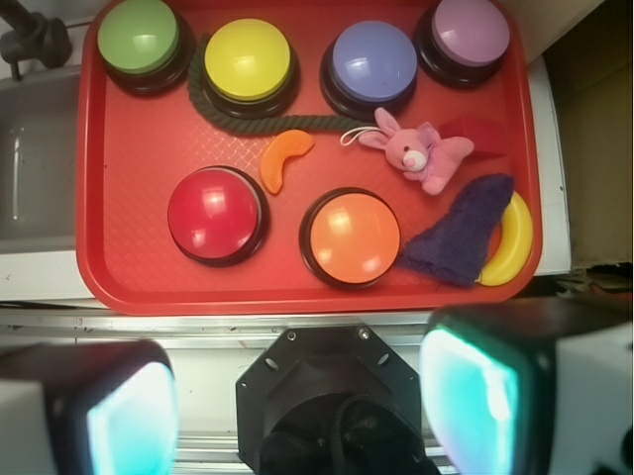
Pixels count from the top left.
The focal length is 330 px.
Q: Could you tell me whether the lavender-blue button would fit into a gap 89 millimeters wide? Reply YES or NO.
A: YES
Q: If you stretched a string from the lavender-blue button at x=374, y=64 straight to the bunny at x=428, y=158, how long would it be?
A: 87 millimeters
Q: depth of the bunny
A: 262 millimeters
